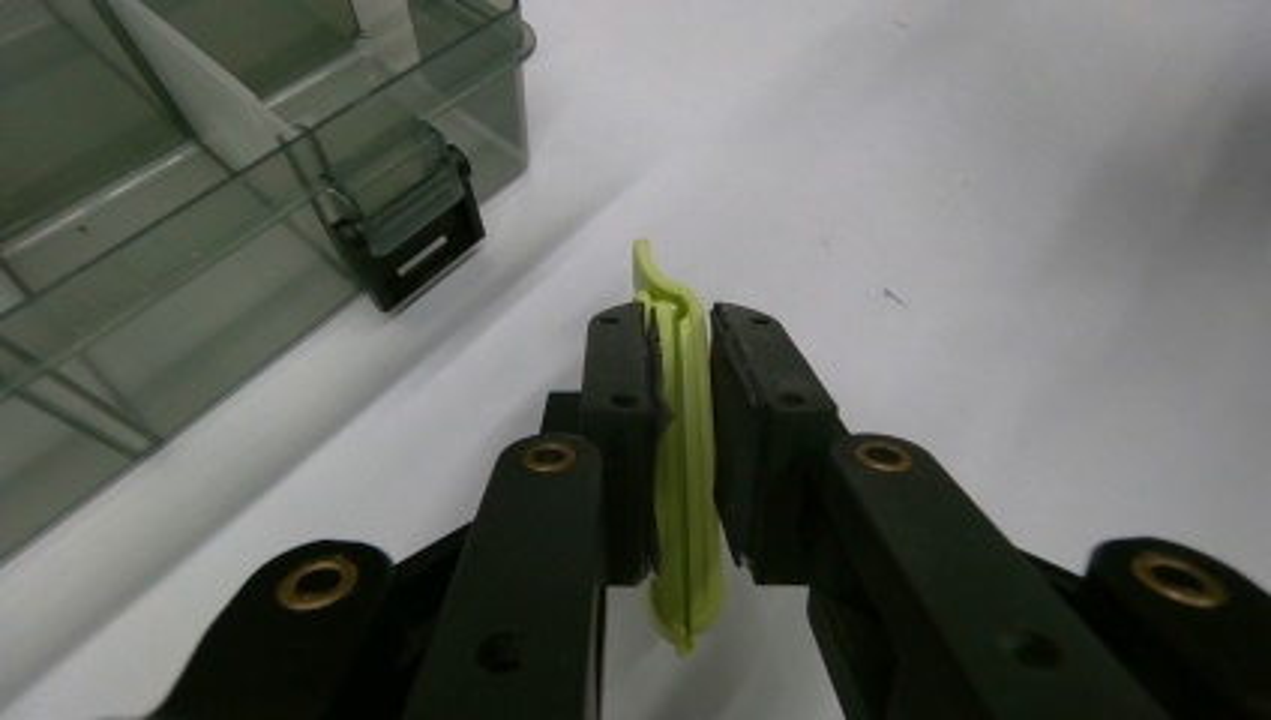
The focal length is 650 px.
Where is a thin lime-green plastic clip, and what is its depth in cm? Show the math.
Pixel: (678, 451)
Edge pixels: (670, 281), (691, 650)
Span in pixels = √((691 - 670)² + (650 - 281)²) = 370 px
Actual span ≈ 5.4 cm
Depth = focal length · actual span / span in pixels = 650 · 5.4 / 370 = 9.5 cm
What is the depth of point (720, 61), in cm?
17.8
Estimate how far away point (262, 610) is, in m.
0.055
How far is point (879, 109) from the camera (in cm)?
17.2
